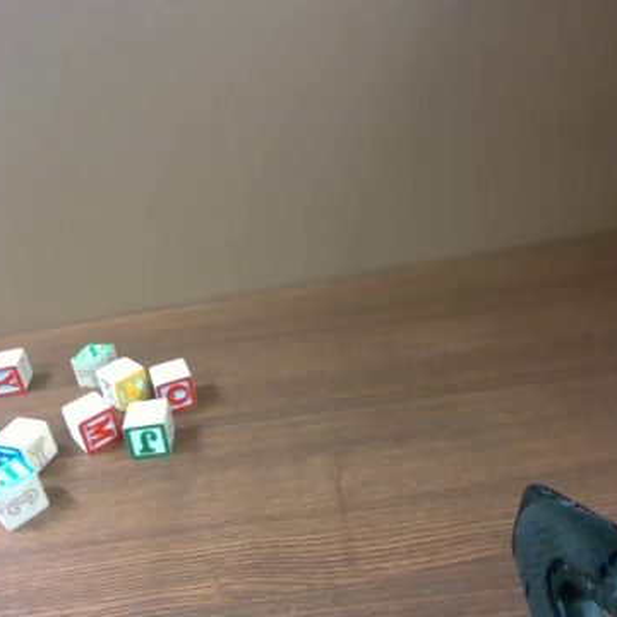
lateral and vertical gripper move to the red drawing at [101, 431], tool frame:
left 11.1 cm, down 18.7 cm
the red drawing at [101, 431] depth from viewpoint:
41.8 cm
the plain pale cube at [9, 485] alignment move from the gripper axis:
left 15.4 cm, down 18.2 cm
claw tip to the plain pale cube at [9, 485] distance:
31.3 cm
